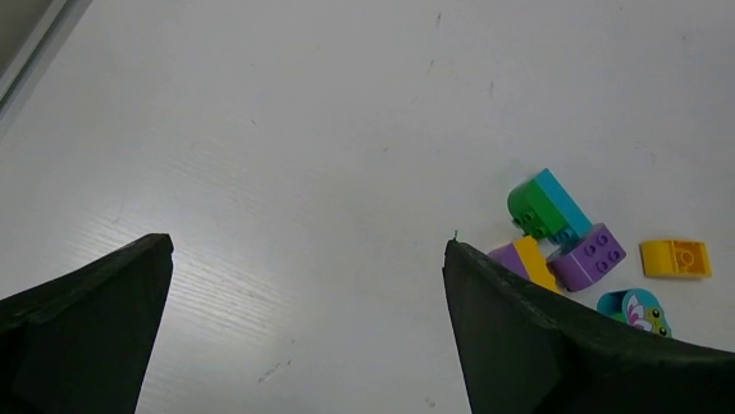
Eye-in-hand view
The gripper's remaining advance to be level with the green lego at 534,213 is 17.6 cm.
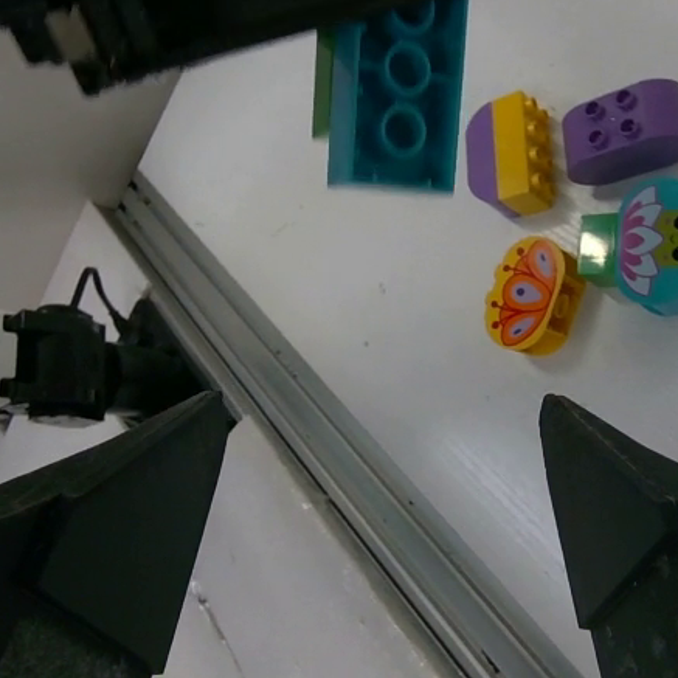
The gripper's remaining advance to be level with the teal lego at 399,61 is 7.7 cm.
